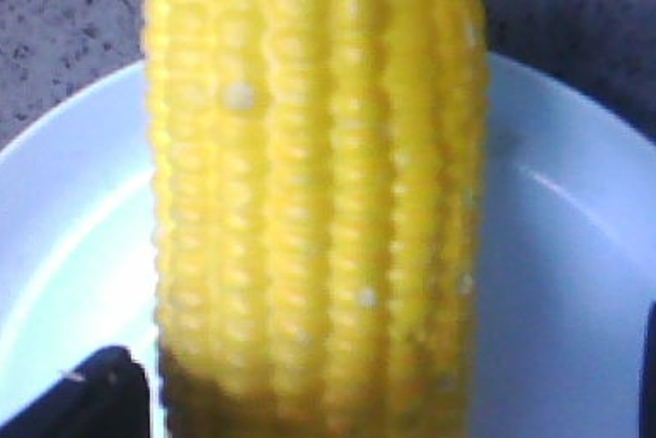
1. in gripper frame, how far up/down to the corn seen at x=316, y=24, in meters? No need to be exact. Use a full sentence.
The TCP, moving up or down in the gripper's frame to center on the corn seen at x=316, y=24, needs to go 0.05 meters up.
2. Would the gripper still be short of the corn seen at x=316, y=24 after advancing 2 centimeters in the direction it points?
nope
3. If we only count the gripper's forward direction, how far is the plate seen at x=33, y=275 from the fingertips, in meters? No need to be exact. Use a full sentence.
The remaining forward travel before the fingers are even with the plate seen at x=33, y=275 is 0.06 meters.
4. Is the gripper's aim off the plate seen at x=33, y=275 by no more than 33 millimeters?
nope
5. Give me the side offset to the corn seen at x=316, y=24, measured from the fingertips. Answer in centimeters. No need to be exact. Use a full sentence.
In the left-right direction, the corn seen at x=316, y=24 is displaced from the claw by 1 centimeter to the left.
